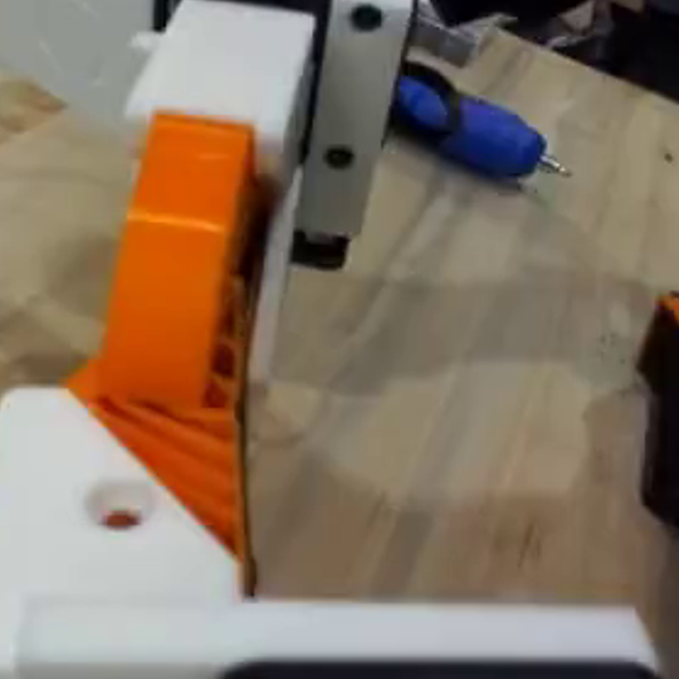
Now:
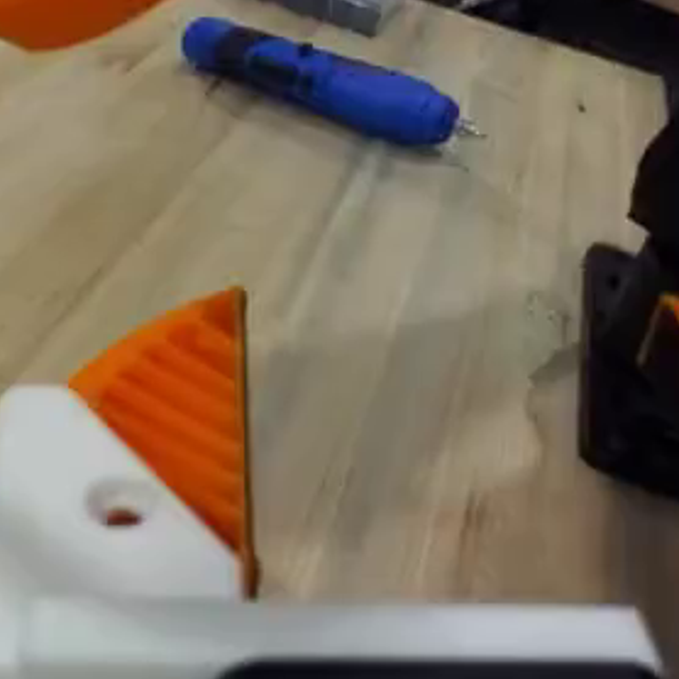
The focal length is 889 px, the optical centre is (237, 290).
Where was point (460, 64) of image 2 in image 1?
[547, 102]
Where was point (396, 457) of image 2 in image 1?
[458, 479]
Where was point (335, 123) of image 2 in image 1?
[420, 146]
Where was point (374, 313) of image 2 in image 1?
[446, 336]
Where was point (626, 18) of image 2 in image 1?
out of view
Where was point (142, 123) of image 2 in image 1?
hidden
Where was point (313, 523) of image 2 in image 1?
[371, 533]
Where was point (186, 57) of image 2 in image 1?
hidden
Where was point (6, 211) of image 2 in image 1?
[95, 198]
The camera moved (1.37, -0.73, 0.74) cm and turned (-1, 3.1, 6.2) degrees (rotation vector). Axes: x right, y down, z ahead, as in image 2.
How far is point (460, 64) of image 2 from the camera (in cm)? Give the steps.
Match in image 1: (547, 102)
Lens distortion: small
Without the rotation = (547, 102) rotated by (1, -3.1, -6.2) degrees = (473, 60)
Disparity in x = 473 - 460 = 13 px
Pixels from centre = 473 - 237 = 236 px
Depth = (focal length * move right - pixels from centre * move ahead) / disparity = (889 * 1.37 - 236 * 0.74) / 13 = (1217.93 - 174.64) / 13 = 1043.29 / 13 = 80.3 cm
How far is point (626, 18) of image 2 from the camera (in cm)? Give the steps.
Match in image 1: out of view, so can't triangulate
Depth by eye ~ 169.7 cm
